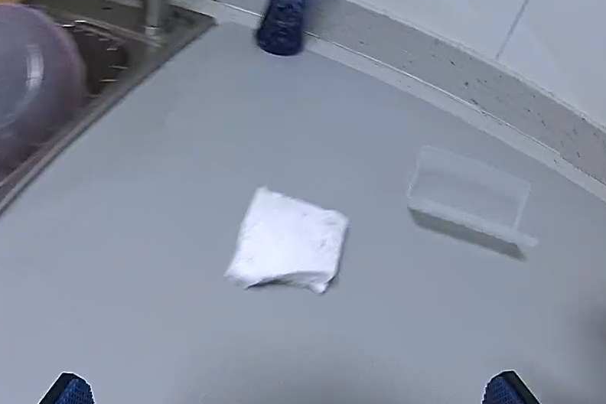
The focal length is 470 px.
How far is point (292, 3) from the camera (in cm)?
43.3
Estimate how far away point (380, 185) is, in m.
0.392
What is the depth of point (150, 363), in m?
0.267
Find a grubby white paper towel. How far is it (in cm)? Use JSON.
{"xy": [291, 239], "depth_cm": 30.4}
